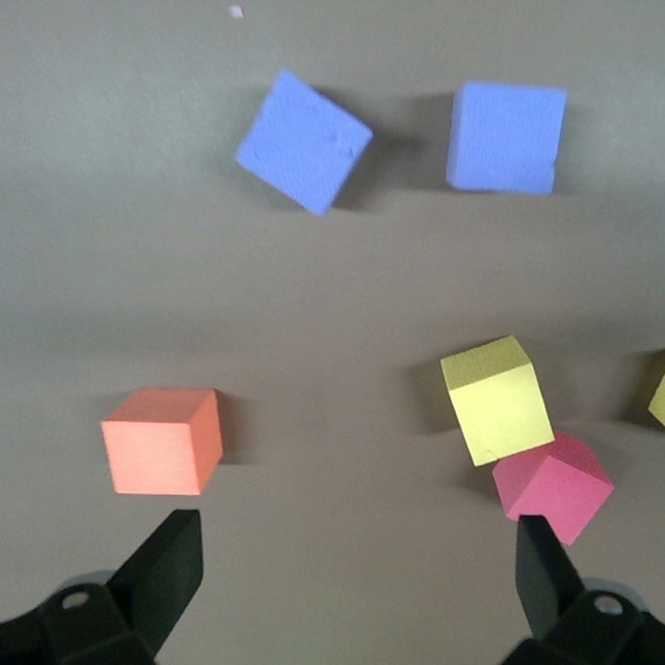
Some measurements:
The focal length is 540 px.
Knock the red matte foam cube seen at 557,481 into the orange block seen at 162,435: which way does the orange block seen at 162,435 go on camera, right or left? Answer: left
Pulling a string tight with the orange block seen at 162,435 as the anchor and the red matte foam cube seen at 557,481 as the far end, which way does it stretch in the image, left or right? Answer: right
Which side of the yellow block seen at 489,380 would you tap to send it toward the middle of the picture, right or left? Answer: right
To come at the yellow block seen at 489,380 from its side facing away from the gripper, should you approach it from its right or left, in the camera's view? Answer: right
